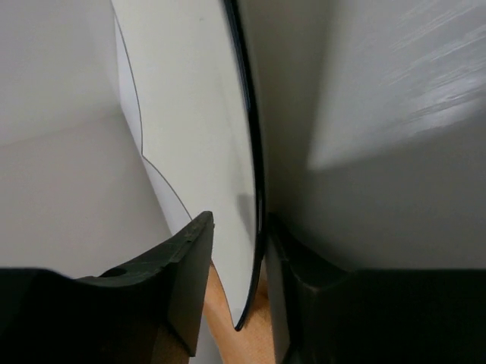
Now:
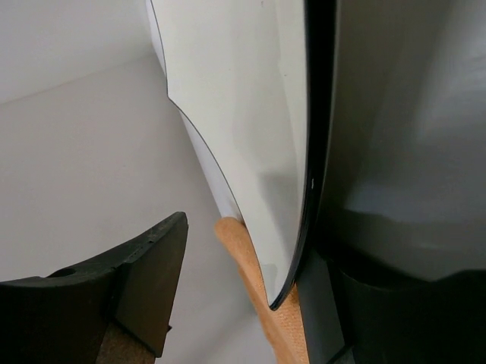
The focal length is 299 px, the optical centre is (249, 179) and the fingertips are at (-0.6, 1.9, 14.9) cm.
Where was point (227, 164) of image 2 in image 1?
[191, 201]
